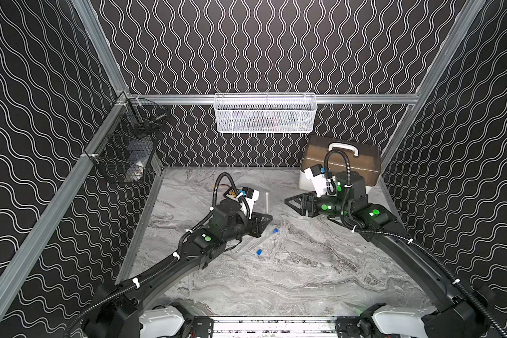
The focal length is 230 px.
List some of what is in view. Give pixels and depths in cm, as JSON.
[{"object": "aluminium front rail", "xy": [226, 332], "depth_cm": 77.2}]
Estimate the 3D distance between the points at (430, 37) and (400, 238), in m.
0.76
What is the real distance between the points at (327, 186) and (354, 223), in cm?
14.4
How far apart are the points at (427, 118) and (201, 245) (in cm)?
98.7
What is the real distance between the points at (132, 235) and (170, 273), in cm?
67.2
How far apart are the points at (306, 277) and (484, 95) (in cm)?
79.4
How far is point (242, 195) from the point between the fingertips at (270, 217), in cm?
15.1
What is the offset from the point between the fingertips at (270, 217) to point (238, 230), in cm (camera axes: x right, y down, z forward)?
-9.7, 2.5, -11.4
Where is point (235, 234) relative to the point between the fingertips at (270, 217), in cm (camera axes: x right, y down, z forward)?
-10.7, 3.4, -12.1
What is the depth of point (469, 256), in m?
0.71
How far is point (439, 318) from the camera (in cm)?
42.1
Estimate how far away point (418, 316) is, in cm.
50.9
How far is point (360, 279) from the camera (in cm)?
86.9
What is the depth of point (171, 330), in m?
0.62
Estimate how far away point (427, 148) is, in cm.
90.9
